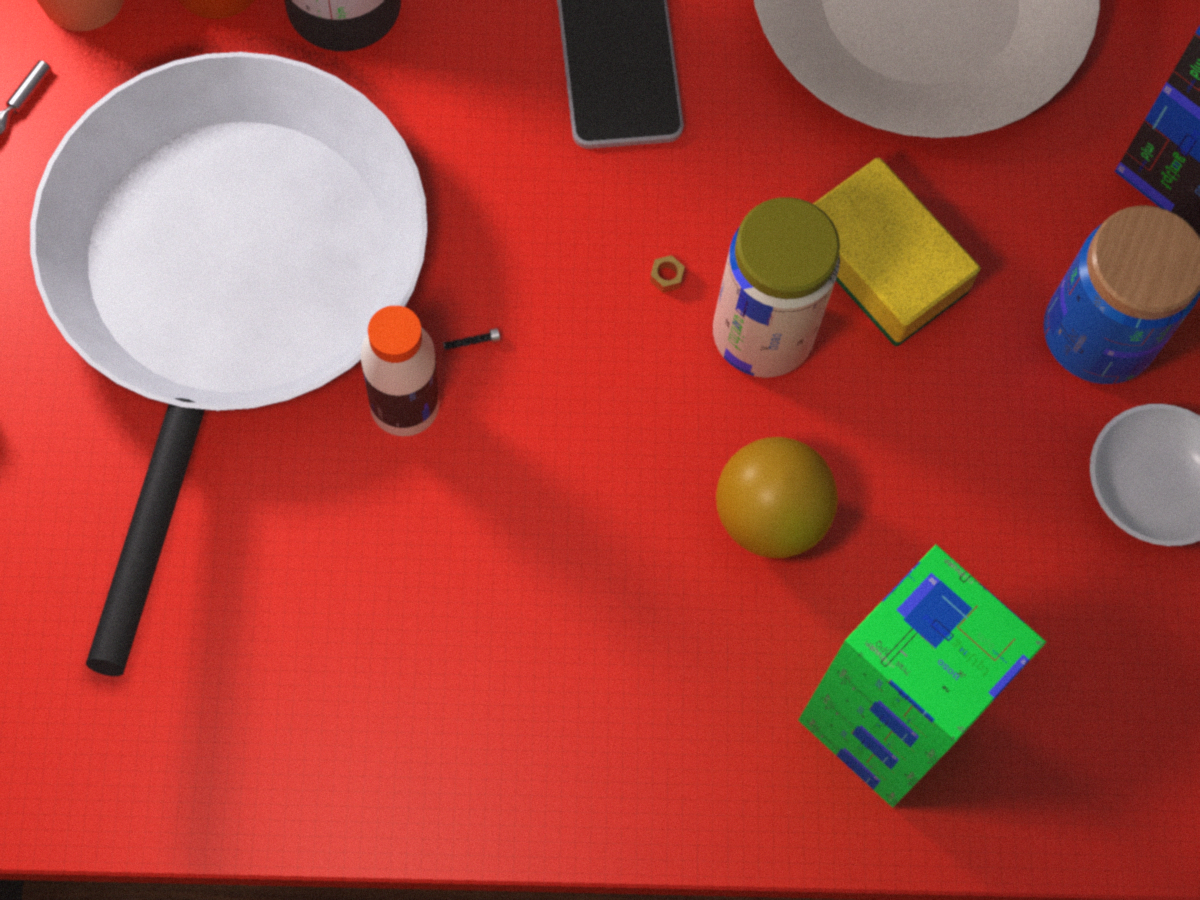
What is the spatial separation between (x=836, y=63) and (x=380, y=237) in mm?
319

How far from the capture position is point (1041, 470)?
1303 millimetres

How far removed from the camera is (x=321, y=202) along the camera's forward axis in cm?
134.0

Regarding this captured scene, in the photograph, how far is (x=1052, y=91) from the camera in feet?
4.48

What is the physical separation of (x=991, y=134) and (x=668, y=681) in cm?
42.4

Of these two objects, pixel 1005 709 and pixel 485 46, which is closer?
pixel 1005 709

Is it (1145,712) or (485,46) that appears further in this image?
(485,46)

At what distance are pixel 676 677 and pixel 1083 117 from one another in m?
0.47

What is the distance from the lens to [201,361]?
1.30m

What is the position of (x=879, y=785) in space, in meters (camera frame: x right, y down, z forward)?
(0.160, 0.192, 1.214)

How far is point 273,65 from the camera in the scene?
4.362ft

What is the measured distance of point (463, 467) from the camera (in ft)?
4.23

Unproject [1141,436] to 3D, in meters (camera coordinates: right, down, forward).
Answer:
(0.334, -0.008, 1.305)

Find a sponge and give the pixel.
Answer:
[895,253]

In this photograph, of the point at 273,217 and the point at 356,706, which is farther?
the point at 273,217

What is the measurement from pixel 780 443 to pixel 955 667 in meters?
0.22

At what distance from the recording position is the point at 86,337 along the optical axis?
127.6 cm

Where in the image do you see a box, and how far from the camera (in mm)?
(917, 675), 1060 mm

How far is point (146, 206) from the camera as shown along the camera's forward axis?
133.5cm
